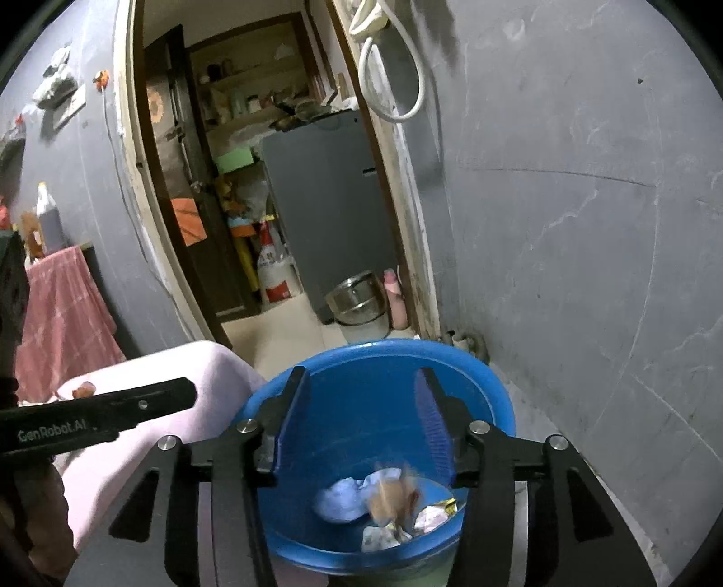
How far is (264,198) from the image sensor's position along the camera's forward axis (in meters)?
1.718

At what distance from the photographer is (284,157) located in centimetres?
93.6

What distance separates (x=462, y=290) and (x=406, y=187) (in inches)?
14.42

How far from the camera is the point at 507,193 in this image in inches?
19.33

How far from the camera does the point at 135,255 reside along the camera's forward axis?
1.965 feet

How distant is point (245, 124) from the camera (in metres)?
1.517

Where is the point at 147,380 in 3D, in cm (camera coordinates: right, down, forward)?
(-24.2, 9.2, 24.1)

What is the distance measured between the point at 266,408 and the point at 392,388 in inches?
10.74

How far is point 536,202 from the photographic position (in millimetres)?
418

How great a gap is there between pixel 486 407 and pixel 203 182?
63.36 inches

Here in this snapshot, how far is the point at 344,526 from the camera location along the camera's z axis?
29.6cm

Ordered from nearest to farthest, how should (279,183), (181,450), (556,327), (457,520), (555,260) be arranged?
(181,450) < (457,520) < (555,260) < (556,327) < (279,183)

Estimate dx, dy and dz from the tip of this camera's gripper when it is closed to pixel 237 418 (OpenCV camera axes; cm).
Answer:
(-12.3, 8.2, 11.4)

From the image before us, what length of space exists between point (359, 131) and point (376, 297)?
67.5 cm

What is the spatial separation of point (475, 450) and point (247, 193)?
1951mm

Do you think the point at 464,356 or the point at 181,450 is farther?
the point at 464,356

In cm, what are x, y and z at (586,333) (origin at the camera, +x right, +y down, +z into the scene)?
(41.7, 5.9, 37.8)

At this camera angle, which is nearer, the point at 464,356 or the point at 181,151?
the point at 464,356

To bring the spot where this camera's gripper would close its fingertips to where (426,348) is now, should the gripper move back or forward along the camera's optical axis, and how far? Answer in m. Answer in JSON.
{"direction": "forward", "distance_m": 0.179}

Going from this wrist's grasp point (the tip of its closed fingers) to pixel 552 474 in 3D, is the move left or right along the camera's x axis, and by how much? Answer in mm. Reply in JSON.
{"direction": "right", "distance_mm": 55}

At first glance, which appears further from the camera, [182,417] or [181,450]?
[182,417]

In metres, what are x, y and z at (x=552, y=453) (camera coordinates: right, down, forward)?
(0.060, 0.048, 0.061)

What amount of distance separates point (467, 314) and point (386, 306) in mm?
303

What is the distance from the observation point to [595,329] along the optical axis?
0.355 meters

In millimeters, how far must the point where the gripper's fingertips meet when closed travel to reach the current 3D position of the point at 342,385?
231

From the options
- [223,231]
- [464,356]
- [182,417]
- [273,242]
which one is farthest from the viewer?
[273,242]

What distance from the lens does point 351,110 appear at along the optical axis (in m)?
0.939
